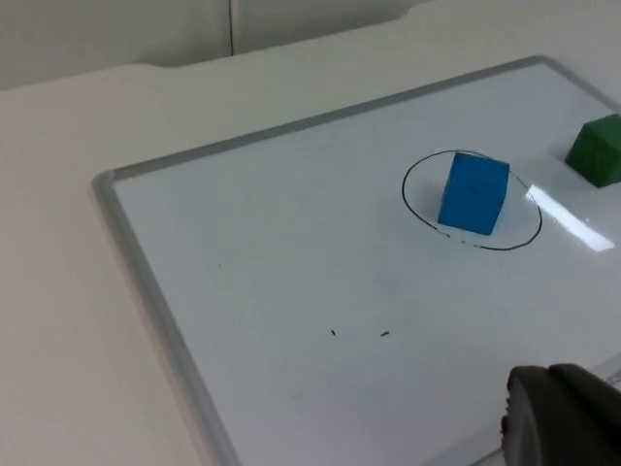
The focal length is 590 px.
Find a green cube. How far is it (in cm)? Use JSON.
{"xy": [594, 157], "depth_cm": 59.4}
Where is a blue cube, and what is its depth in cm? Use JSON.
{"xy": [475, 189], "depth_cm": 51.4}
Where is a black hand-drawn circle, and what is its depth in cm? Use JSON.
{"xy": [447, 235], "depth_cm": 54.6}
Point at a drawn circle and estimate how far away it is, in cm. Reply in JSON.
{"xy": [520, 220], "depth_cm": 56.5}
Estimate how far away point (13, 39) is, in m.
0.66
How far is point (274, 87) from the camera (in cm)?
70.4
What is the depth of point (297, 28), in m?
0.83
